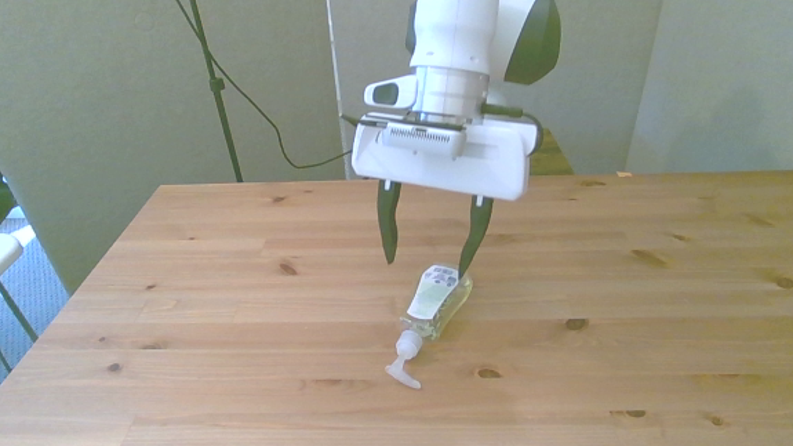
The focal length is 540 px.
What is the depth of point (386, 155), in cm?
61.4
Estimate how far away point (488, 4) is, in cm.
54.7
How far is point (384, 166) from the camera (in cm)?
61.7
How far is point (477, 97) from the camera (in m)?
0.57
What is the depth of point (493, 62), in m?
0.64
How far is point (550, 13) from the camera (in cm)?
61.8
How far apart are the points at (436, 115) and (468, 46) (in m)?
0.08
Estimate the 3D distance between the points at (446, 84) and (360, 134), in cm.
12.1
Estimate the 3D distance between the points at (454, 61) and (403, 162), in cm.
12.4
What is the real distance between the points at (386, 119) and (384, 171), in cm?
5.9
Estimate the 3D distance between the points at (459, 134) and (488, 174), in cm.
5.3
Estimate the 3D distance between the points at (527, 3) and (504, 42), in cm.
5.4
